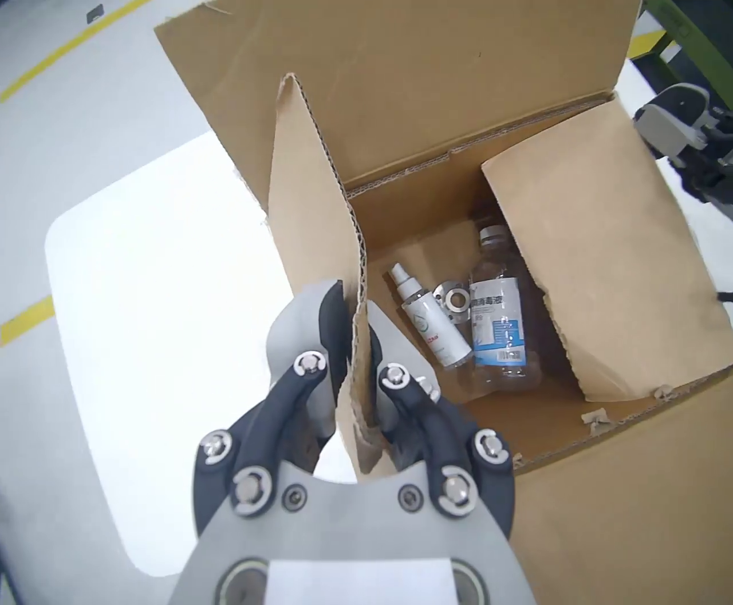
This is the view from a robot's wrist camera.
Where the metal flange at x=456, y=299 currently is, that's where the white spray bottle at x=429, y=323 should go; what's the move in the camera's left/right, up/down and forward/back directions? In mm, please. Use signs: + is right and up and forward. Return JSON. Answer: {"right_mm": 42, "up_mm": 28, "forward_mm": 32}
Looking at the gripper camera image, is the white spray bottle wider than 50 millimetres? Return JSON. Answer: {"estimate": false}
